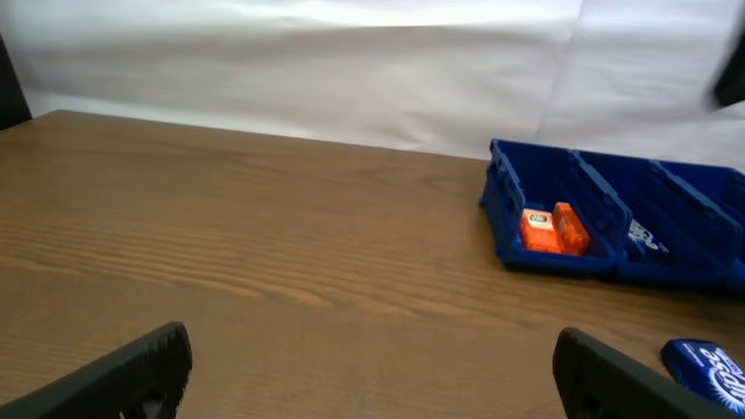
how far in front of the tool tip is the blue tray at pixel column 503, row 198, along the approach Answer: 11.9 inches
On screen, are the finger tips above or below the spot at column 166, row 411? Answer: above
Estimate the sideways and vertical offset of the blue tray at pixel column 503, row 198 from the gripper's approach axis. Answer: 5.1 inches right, 3.7 inches down
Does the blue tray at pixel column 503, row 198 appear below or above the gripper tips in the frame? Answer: above
